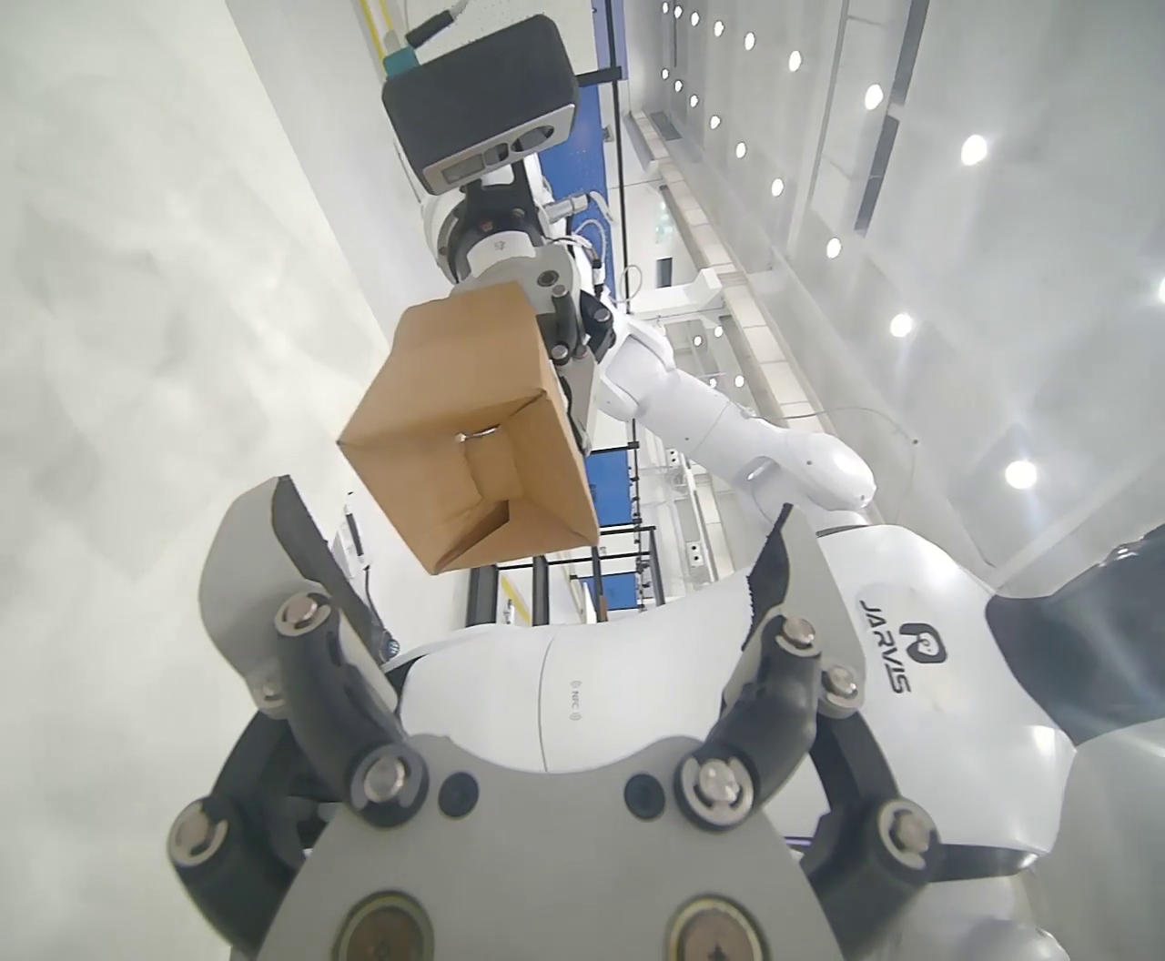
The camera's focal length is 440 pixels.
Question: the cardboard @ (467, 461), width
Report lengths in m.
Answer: ~0.082 m

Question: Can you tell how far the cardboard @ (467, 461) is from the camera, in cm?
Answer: ~18.7 cm

